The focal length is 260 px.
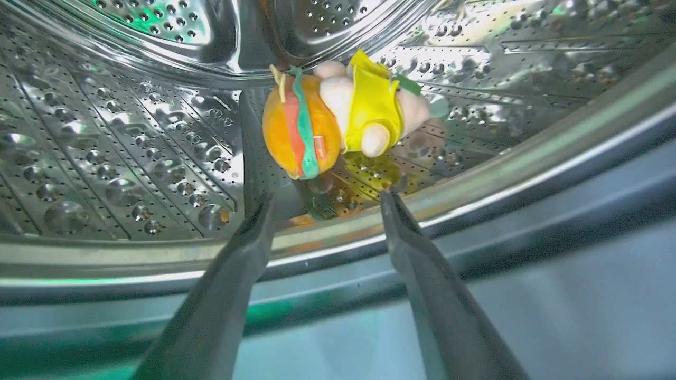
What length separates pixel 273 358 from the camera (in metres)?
0.12

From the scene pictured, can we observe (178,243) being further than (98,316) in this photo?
Yes

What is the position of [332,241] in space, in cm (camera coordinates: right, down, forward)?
(-0.1, 3.2, 14.3)

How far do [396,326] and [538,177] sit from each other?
0.10m

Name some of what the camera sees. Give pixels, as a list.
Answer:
- steel drum [132, 159]

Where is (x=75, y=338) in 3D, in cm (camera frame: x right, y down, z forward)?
(-10.7, 6.5, 10.1)

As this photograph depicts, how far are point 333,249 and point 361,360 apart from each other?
5.2cm

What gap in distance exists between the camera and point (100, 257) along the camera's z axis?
118 mm

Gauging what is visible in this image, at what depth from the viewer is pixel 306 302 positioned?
0.13 meters

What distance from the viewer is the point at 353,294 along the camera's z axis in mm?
131

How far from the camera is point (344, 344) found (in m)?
0.12

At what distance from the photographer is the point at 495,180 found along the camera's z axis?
126 mm

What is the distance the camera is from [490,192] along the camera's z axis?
0.406 ft

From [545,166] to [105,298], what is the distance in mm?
210

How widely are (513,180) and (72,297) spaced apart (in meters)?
0.21

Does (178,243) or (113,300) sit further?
(178,243)

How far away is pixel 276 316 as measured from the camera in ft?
0.42
